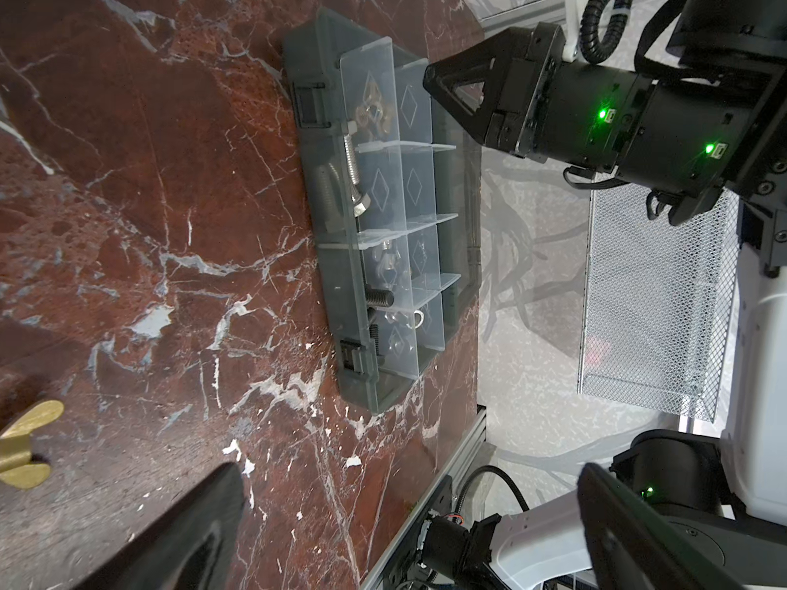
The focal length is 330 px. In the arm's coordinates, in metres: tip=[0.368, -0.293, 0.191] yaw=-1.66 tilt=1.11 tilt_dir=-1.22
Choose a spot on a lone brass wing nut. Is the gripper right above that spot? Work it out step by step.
Lone brass wing nut: pixel (19, 450)
Going straight down, the gripper lands at: (131, 381)
Gap right in the image ≈ -0.043 m
Gap up in the image ≈ -0.014 m
Image right, in the arm's axes = (cos(yaw), sin(yaw)) = (cos(-1.66), sin(-1.66)) = (-0.089, -0.996)
Image up, in the arm's axes = (-sin(yaw), cos(yaw)) = (0.996, -0.089)
Move = gap right × image right + gap up × image up = -0.043 × (-0.089, -0.996) + (-0.014) × (0.996, -0.089) = (-0.010, 0.044) m
New position = tip + move = (0.368, -0.293) + (-0.010, 0.044) = (0.358, -0.249) m
Distance to move = √((-0.010)² + 0.044²) = 0.045 m
Lined up (within 0.02 m)? 0.045 ≥ 0.02, so no
